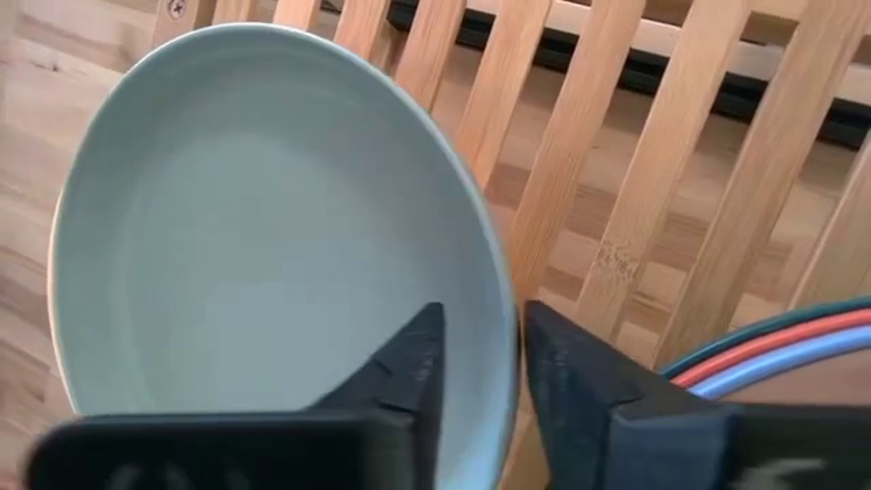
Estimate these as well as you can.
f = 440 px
Input: Work out whether, in its camera frame, the gripper shifts up or down to point straight at the pale green plate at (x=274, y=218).
[A] down [B] up
Output: B
Input: Does the TCP fall short of the pale green plate after 0.02 meters along its heading?
[A] No [B] Yes
Output: B
Input: Does the pale green plate lie on the left-hand or right-hand side of the gripper?
[A] right [B] left
Output: B
